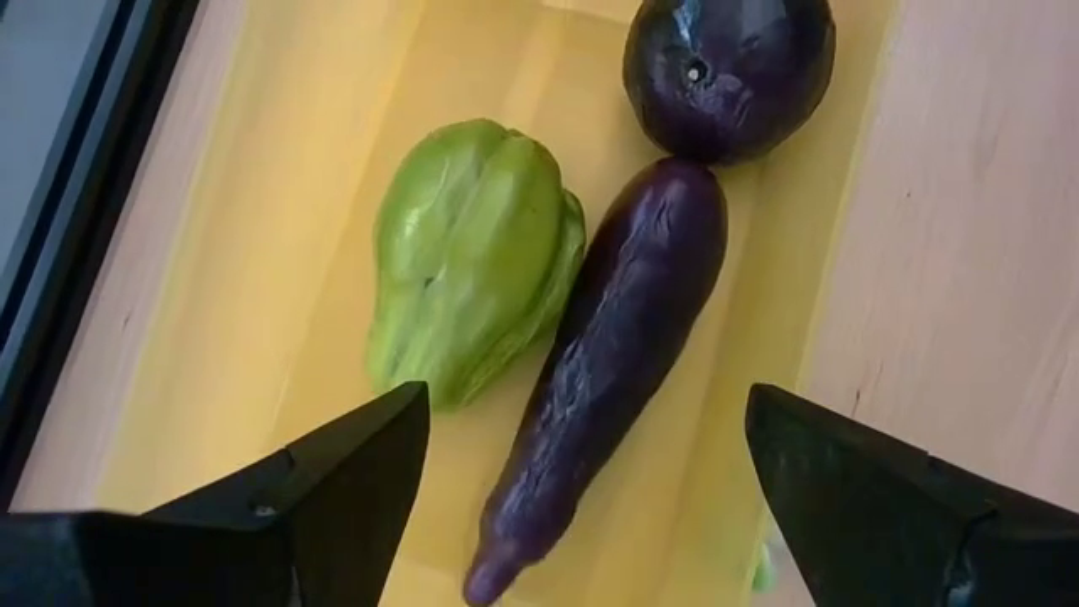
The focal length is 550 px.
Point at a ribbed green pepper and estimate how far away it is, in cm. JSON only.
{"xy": [474, 253], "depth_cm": 16.4}
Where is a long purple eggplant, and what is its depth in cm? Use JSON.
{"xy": [616, 361], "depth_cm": 18.1}
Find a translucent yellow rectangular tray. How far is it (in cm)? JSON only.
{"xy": [255, 253], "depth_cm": 23.1}
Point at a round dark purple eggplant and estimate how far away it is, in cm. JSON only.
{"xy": [729, 73], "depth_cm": 16.5}
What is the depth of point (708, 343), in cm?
21.4
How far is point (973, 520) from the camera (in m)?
0.057
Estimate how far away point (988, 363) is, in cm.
20.5
